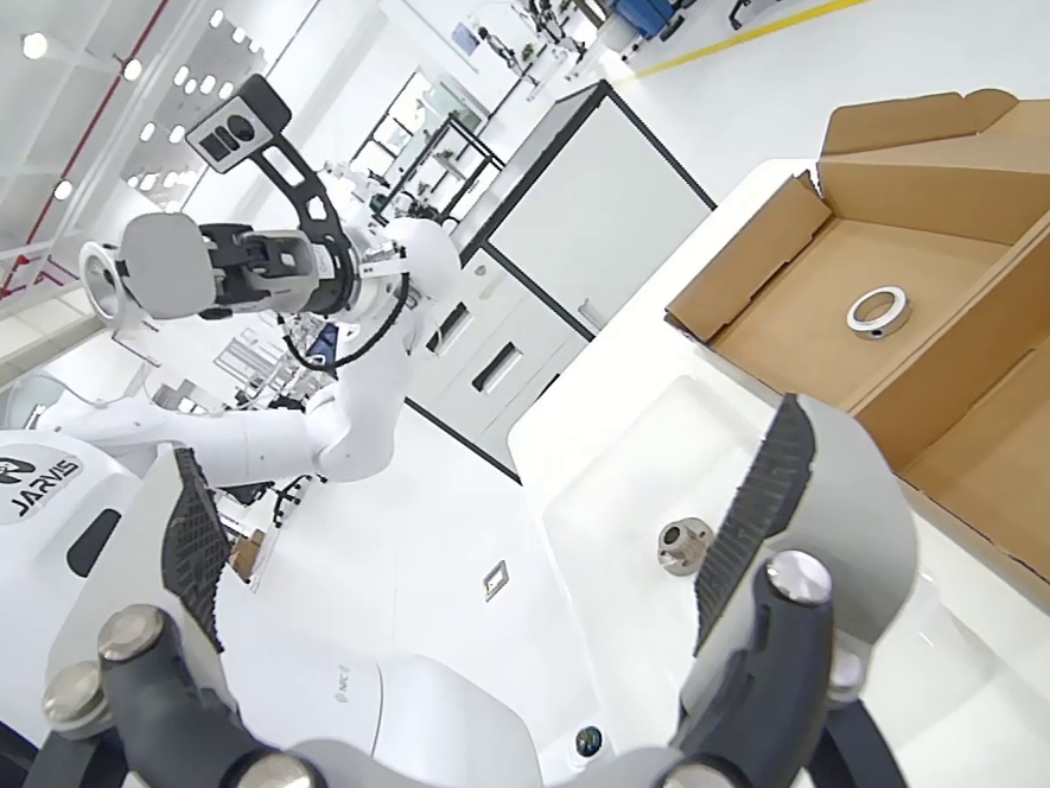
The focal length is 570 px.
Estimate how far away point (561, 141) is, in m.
1.038
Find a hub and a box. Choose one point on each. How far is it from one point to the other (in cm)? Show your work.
Hub: at (683, 540), depth ≈ 49.9 cm
Box: at (1010, 370), depth ≈ 37.7 cm
Offset across the image ≈ 24.3 cm
Depth offset = 49.9 - 37.7 = 12.2 cm
Distance = √(offset across the image² + depth offset²) = √(24.3² + 12.2²) = 27.2 cm
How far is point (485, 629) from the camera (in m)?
1.978
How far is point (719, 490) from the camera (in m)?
0.533
